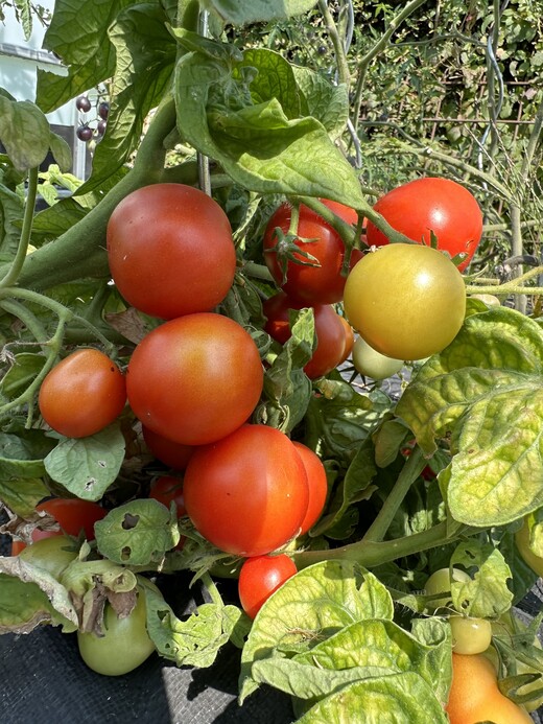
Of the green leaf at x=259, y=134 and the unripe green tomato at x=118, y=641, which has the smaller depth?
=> The green leaf.
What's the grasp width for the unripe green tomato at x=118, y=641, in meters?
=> Roughly 0.042 m.
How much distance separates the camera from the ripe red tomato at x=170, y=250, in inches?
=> Roughly 17.5 in.
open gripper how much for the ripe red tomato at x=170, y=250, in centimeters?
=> Roughly 6.3 cm.
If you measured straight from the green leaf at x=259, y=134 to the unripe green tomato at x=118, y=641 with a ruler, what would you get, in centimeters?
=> Roughly 27.9 cm.
